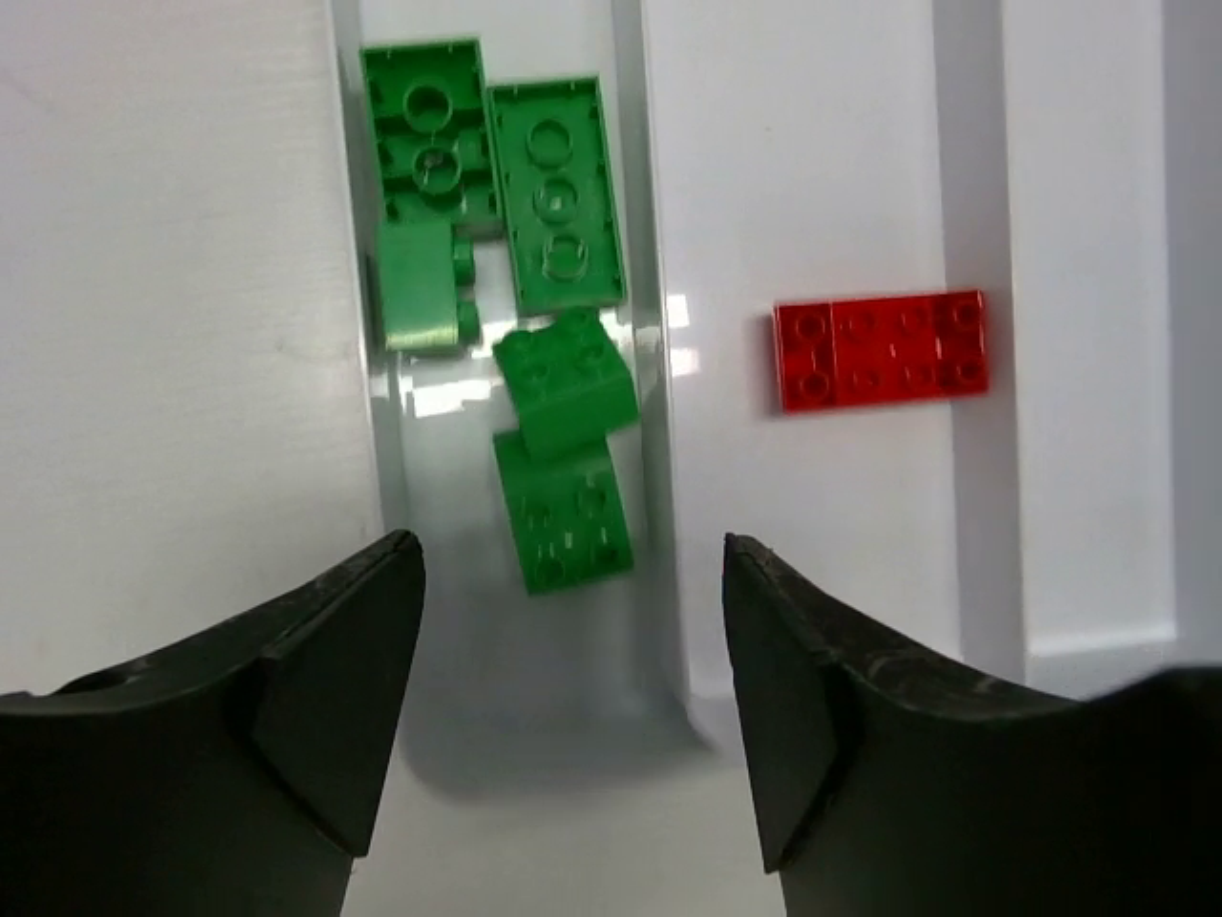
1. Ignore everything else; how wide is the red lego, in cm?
Somewhere near 2.9cm.
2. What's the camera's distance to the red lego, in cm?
Its depth is about 21.4cm.
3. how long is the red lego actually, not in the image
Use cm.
That's around 6.1cm.
